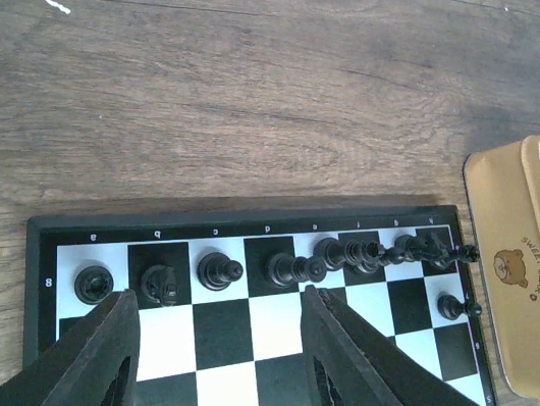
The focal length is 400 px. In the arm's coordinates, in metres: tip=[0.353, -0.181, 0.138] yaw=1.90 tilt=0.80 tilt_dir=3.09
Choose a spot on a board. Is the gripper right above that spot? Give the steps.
Board: at (231, 340)
Spot straight below the gripper: (142, 301)
Offset right in the picture ≈ 0.048 m
Offset up in the picture ≈ -0.021 m
Picture right, in the arm's axes = (cos(yaw), sin(yaw)) = (cos(1.90), sin(1.90)) = (-0.323, 0.946)
Picture up, in the arm's axes = (-sin(yaw), cos(yaw)) = (-0.946, -0.323)
Move = offset right · picture right + offset up · picture up = 0.048 · (-0.323, 0.946) + (-0.021) · (-0.946, -0.323) = (0.004, 0.052) m
Goal = tip + move = (0.353, -0.181) + (0.004, 0.052) = (0.357, -0.129) m
Distance to move = √(0.004² + 0.052²) = 0.052 m
Lined up (within 0.02 m)? 0.052 ≥ 0.02, so no
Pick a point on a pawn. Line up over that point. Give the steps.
Pawn: at (449, 306)
Spot straight below the gripper: (142, 301)
Offset right in the picture ≈ 0.198 m
Offset up in the picture ≈ -0.007 m
Picture right, in the arm's axes = (cos(yaw), sin(yaw)) = (cos(1.90), sin(1.90)) = (-0.323, 0.946)
Picture up, in the arm's axes = (-sin(yaw), cos(yaw)) = (-0.946, -0.323)
Move = offset right · picture right + offset up · picture up = 0.198 · (-0.323, 0.946) + (-0.007) · (-0.946, -0.323) = (-0.057, 0.190) m
Goal = tip + move = (0.353, -0.181) + (-0.057, 0.190) = (0.296, 0.009) m
Distance to move = √((-0.057)² + 0.190²) = 0.198 m
Lined up before moving (within 0.02 m)? 0.198 ≥ 0.02, so no
